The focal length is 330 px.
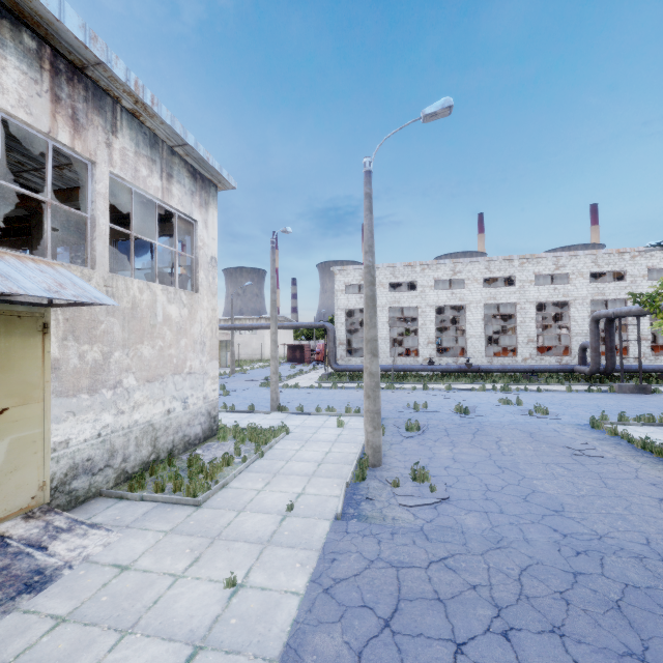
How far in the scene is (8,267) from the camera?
550 centimetres

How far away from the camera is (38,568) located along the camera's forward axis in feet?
17.2

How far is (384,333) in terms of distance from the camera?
33844 mm

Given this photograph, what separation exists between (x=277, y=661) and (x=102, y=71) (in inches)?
461

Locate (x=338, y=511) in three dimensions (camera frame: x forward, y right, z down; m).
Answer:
(6.74, 0.14, 3.65)

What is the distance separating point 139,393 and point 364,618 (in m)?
7.80

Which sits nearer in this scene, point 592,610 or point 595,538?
point 592,610

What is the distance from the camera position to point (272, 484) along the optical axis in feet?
27.5

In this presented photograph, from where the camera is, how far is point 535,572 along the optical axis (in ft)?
16.7

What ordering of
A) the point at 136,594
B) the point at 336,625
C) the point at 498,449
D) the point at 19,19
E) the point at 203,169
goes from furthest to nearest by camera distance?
the point at 203,169
the point at 498,449
the point at 19,19
the point at 136,594
the point at 336,625

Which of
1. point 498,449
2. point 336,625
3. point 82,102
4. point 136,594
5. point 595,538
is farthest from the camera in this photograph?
point 498,449

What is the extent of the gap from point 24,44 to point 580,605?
44.0 feet

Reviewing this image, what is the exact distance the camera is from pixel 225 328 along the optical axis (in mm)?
32750

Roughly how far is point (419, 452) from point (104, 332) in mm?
9539

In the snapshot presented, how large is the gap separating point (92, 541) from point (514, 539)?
7.59 m

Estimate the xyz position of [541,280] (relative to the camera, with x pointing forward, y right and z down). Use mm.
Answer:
(43281, 27389, -6695)

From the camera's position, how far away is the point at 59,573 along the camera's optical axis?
521 cm

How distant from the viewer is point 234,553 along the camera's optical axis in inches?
223

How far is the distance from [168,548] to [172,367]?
5807 mm

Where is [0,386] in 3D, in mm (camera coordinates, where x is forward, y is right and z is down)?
(6008, -5998, 1004)

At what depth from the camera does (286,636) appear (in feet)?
13.3

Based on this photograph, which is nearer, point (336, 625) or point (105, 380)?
point (336, 625)

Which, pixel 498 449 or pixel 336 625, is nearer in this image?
pixel 336 625
